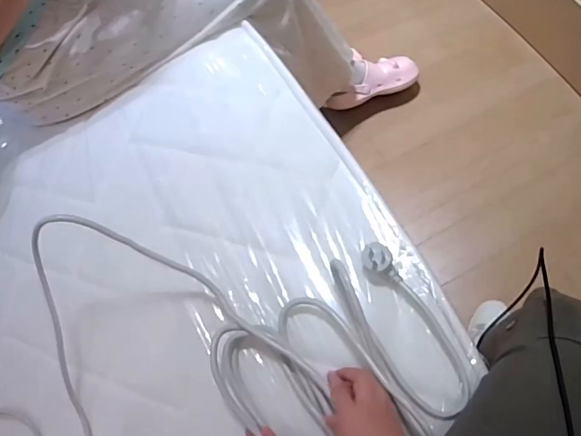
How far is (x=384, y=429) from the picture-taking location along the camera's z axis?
43.6cm

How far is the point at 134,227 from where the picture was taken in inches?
25.04

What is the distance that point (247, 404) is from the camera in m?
0.518

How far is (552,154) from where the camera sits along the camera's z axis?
107.3 cm

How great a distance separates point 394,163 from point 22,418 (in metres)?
0.930

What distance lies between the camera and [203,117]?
2.290 ft

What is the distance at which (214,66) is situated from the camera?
74.6 cm

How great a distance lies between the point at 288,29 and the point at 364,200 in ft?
1.363

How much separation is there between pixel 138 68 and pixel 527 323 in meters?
0.640

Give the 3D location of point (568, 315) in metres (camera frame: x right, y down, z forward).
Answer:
(0.279, 0.090, 0.454)

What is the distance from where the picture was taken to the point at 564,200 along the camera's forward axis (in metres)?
1.020

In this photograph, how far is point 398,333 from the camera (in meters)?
0.525

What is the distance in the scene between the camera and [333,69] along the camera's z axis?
1.066 metres

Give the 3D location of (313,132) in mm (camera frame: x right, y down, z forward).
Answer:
(29, -111, 659)

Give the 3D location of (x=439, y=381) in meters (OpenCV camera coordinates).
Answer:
(0.157, 0.168, 0.503)
